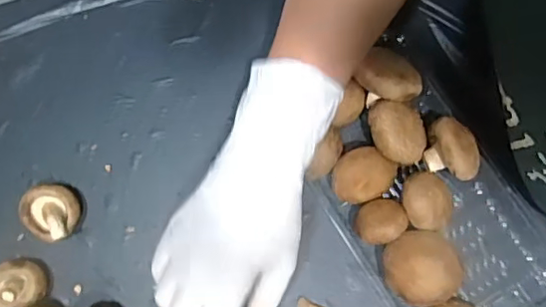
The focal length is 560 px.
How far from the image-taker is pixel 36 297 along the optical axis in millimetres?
413

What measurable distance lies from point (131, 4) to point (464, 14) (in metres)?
0.271

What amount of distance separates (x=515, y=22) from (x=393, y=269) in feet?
0.610

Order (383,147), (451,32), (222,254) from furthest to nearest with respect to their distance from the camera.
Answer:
(451,32) → (383,147) → (222,254)

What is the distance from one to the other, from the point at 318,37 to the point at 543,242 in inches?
9.28

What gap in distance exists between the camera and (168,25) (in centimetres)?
45.5

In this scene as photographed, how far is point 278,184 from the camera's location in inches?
13.36

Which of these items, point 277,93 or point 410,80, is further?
point 410,80

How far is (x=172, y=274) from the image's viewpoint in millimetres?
338

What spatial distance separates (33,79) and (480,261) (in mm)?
380

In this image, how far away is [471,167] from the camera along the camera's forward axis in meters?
0.381

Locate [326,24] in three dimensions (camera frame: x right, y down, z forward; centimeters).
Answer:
(3.2, -7.7, 33.6)

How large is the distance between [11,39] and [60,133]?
0.297 feet

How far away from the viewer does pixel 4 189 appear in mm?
443

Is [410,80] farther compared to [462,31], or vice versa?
[462,31]

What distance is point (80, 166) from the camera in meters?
0.441

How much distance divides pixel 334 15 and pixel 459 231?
0.197 meters

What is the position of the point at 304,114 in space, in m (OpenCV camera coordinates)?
(0.019, -0.024, 0.338)

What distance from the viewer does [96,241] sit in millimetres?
432

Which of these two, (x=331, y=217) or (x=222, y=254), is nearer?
(x=222, y=254)

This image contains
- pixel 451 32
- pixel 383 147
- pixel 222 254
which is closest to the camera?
pixel 222 254

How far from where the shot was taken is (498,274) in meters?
0.419

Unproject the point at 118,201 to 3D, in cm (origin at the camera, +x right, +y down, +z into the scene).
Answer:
(-12.1, 3.8, 43.7)
